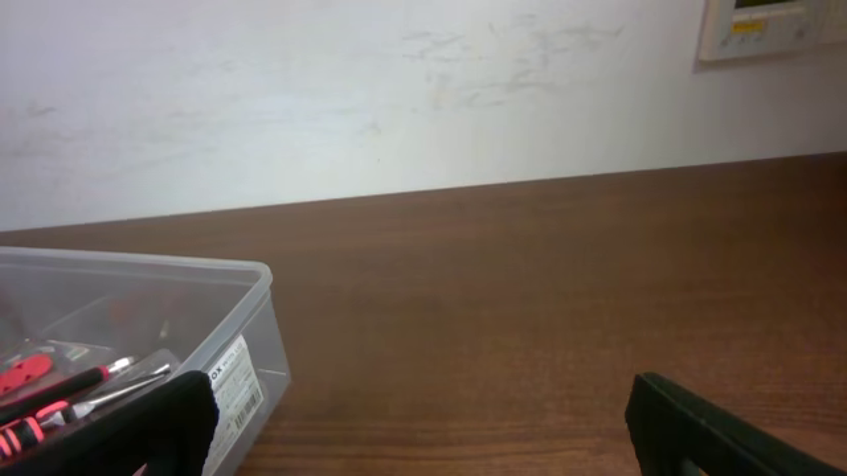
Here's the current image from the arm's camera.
How far laterally do the gripper fingers have to travel to be aligned with the container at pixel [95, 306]?
Left: 273 mm

From where this photo was taken, how far away is the container?
Around 357 mm

